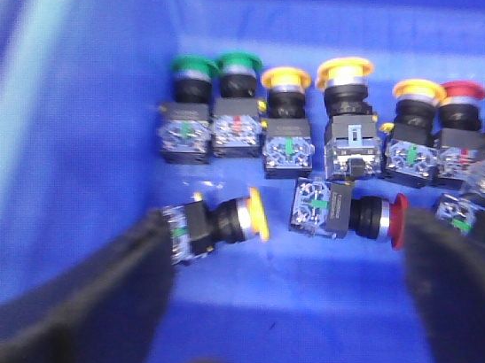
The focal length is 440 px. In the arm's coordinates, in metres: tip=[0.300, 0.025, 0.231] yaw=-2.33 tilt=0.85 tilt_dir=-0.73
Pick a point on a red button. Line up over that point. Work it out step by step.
Red button: pixel (353, 210)
Where the gripper would land: (281, 330)
Error right in the image ≈ 0.045 m
Error up in the image ≈ 0.069 m
Image right, in the arm's axes = (cos(yaw), sin(yaw)) = (cos(-2.33), sin(-2.33)) = (-0.688, -0.725)
Image up, in the arm's axes = (-sin(yaw), cos(yaw)) = (0.725, -0.688)
Move = error right · image right + error up · image up = 0.045 · (-0.688, -0.725) + 0.069 · (0.725, -0.688) = (0.019, -0.080) m
Goal = tip + move = (0.300, 0.025) + (0.019, -0.080) = (0.319, -0.055) m
Length of the move = √(0.019² + (-0.080)²) = 0.082 m
Lined up before the move (within 0.02 m)? 0.082 ≥ 0.02, so no
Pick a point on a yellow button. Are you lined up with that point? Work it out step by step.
Yellow button: pixel (222, 219)
Where the gripper would land: (281, 330)
Error right in the image ≈ -0.037 m
Error up in the image ≈ 0.060 m
Image right, in the arm's axes = (cos(yaw), sin(yaw)) = (cos(-2.33), sin(-2.33)) = (-0.688, -0.725)
Image up, in the arm's axes = (-sin(yaw), cos(yaw)) = (0.725, -0.688)
Move = error right · image right + error up · image up = -0.037 · (-0.688, -0.725) + 0.060 · (0.725, -0.688) = (0.069, -0.014) m
Goal = tip + move = (0.300, 0.025) + (0.069, -0.014) = (0.369, 0.011) m
Length of the move = √(0.069² + (-0.014)²) = 0.070 m
Lined up (within 0.02 m)? 0.070 ≥ 0.02, so no
